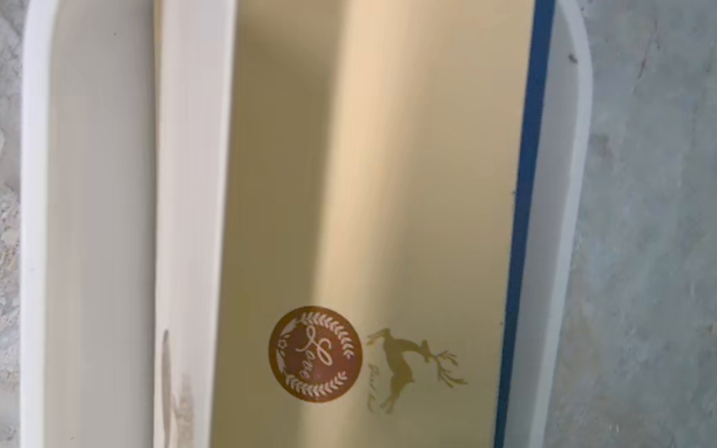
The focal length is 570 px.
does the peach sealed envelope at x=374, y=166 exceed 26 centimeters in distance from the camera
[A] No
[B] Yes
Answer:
A
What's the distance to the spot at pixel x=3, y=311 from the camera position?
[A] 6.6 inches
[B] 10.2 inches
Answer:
A
